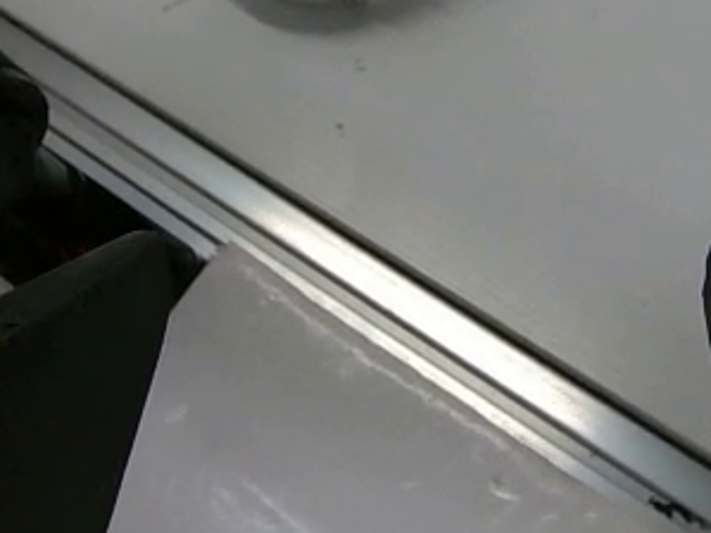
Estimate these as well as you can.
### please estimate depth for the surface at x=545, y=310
467 millimetres.

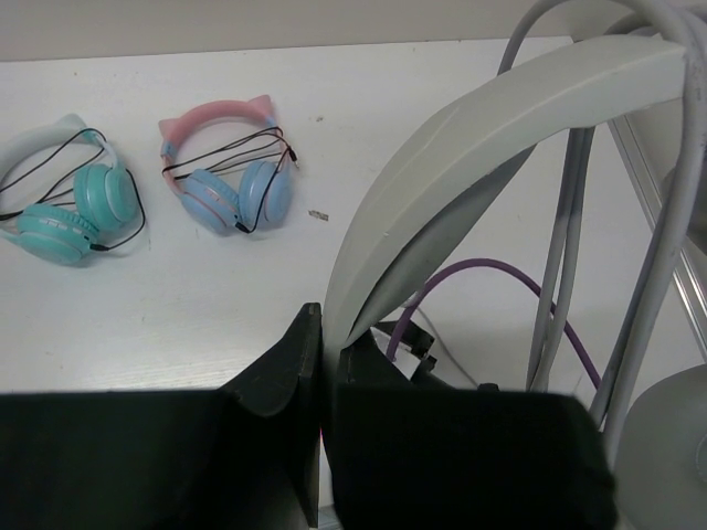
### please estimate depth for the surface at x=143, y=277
582 millimetres.

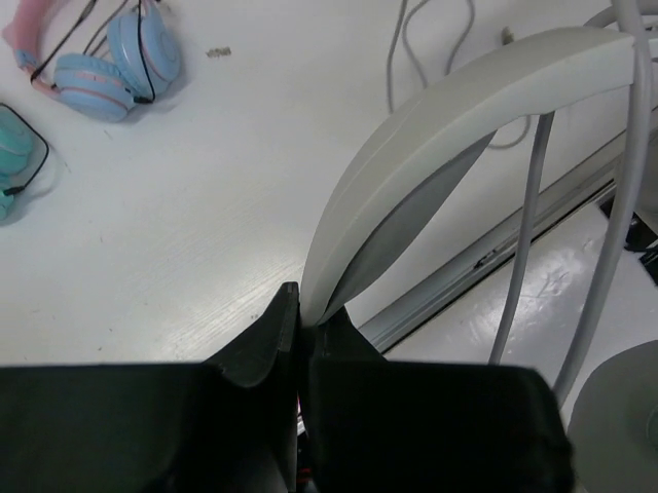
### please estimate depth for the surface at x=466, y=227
494 millimetres.

